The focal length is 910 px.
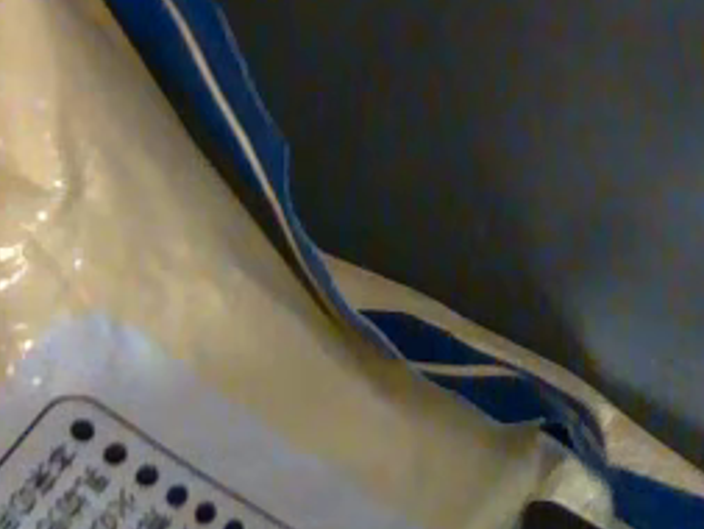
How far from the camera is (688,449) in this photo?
137 mm

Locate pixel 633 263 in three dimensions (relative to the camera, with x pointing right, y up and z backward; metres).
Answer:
(0.036, 0.000, -0.131)

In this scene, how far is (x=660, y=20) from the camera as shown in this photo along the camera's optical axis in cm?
12.3

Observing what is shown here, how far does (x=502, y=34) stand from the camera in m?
0.12

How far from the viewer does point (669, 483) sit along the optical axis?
13.0cm

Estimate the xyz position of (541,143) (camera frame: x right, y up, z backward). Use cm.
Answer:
(2.4, 1.6, -12.6)

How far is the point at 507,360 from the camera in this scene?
4.86 inches

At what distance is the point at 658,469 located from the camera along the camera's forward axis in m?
0.13

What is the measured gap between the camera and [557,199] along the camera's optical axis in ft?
0.42

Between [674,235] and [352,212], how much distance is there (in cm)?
4.1

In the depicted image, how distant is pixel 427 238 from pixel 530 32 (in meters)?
0.03

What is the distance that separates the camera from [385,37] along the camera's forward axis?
0.12 meters

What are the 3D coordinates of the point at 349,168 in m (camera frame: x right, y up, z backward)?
(-0.001, 0.013, -0.126)

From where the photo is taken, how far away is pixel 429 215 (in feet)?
0.42
